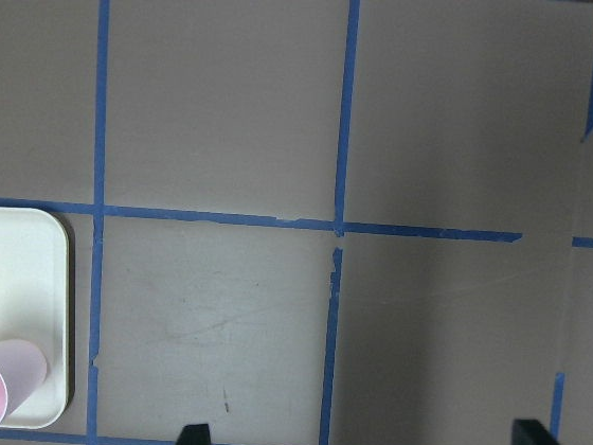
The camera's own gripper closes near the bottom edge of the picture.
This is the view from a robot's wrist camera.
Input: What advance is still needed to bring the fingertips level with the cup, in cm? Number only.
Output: 27.4
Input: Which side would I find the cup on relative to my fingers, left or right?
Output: left
